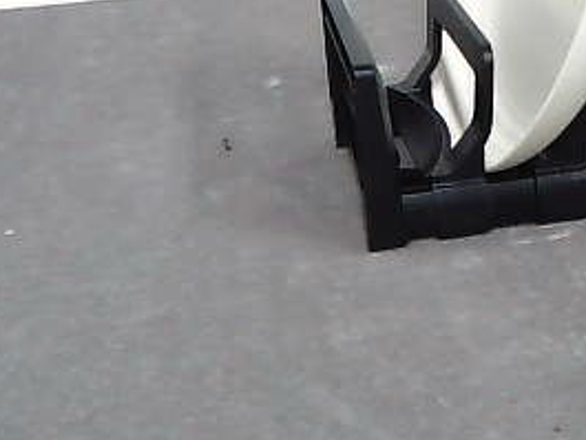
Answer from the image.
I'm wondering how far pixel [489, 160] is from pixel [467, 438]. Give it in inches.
5.6 inches.
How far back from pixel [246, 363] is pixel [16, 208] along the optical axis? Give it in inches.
4.7 inches.
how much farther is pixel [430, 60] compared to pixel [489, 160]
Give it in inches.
3.4 inches.
